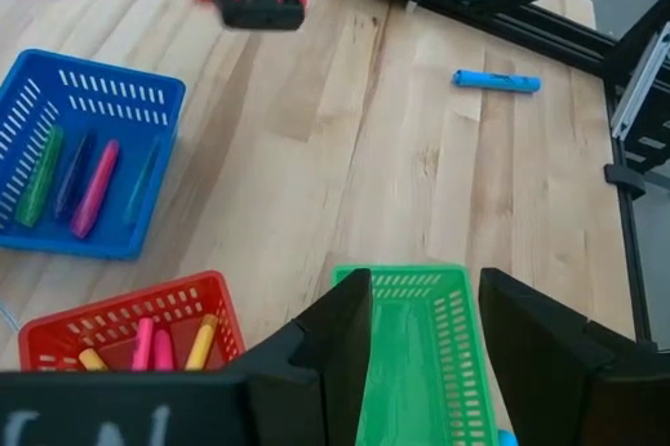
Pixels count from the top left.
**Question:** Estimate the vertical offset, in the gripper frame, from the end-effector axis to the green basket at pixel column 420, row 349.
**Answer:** down 17.3 cm

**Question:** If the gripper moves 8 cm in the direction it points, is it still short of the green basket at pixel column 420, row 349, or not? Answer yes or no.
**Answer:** yes

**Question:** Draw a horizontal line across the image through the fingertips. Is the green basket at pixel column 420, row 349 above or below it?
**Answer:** below

